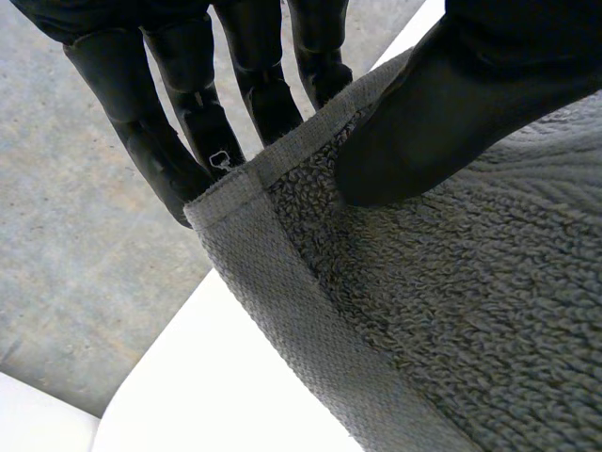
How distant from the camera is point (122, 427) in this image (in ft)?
1.319

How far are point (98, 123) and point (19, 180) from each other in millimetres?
114

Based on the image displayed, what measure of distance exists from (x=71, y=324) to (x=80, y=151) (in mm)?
226

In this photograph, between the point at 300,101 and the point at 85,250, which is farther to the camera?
the point at 300,101

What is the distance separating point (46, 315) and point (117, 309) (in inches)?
3.24

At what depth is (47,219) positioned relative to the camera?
45.8cm

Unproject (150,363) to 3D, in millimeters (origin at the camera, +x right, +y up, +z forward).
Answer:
(-197, -174, 477)

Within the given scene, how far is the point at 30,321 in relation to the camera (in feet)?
1.526

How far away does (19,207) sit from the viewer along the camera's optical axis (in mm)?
446

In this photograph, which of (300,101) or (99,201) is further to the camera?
(300,101)

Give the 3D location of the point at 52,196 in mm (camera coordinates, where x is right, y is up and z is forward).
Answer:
(-311, 41, 456)

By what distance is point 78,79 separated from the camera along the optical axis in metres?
0.451

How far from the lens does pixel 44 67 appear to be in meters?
0.437

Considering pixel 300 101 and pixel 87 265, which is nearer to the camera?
pixel 87 265

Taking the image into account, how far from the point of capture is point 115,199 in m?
0.482

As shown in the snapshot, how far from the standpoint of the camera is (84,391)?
498 millimetres

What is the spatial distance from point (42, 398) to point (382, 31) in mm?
707

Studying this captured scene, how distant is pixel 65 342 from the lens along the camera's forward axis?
48.3 centimetres

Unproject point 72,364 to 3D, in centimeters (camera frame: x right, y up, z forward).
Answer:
(-30.6, -18.2, 48.9)

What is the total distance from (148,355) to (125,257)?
137mm

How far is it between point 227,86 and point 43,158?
0.249m
